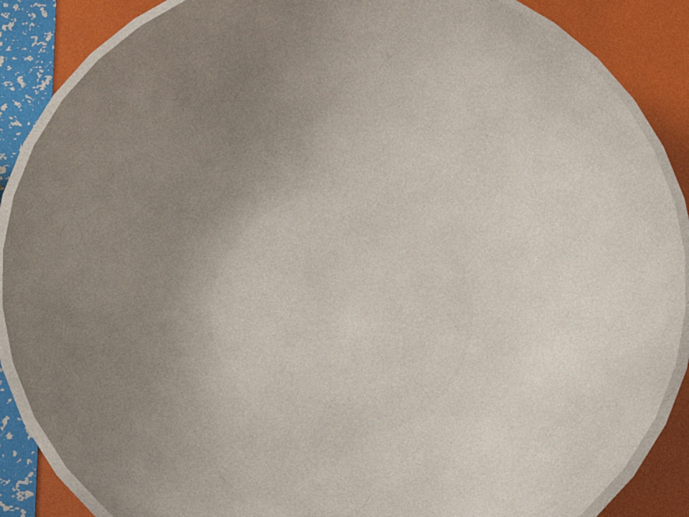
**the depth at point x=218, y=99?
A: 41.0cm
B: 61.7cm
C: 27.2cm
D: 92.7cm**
A

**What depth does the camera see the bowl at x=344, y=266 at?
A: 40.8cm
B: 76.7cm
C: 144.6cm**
A

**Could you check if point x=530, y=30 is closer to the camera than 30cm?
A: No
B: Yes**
A

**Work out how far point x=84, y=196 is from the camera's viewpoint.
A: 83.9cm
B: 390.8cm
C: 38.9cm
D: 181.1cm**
C

